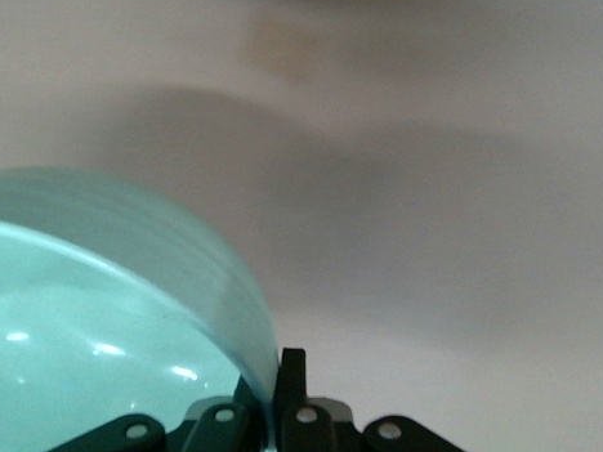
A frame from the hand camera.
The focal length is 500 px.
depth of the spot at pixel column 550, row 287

It's about 24.2 centimeters away.

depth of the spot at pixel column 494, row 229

It's about 22.8 centimeters away.

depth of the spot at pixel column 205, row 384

It's about 19.0 centimeters away.

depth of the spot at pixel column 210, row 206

It's about 25.2 centimeters away.

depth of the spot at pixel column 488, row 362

It's about 28.2 centimeters away.

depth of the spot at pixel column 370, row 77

It's about 19.6 centimeters away.

